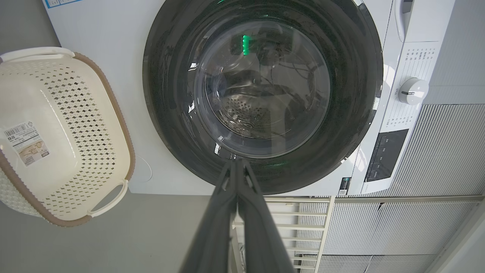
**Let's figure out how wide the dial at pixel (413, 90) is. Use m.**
0.050 metres

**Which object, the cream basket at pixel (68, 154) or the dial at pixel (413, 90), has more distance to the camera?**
the cream basket

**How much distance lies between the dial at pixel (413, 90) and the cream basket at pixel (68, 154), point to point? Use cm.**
72.6 centimetres

